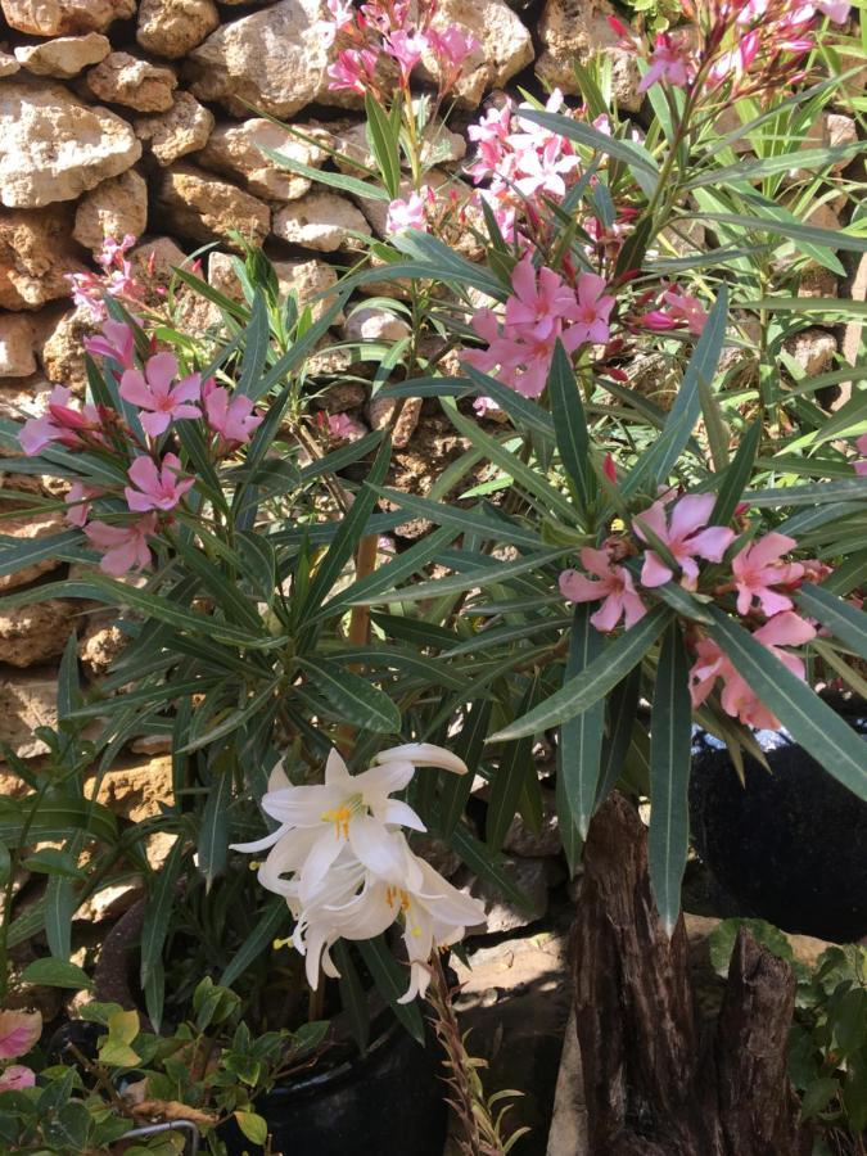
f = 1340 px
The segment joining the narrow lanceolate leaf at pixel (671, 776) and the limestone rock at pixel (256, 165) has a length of 1.0 metres.
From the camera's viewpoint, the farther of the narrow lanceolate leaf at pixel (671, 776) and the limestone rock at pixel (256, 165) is the limestone rock.
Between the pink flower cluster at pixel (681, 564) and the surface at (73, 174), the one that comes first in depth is the pink flower cluster at pixel (681, 564).
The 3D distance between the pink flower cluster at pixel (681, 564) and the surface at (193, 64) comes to 1.0 metres.
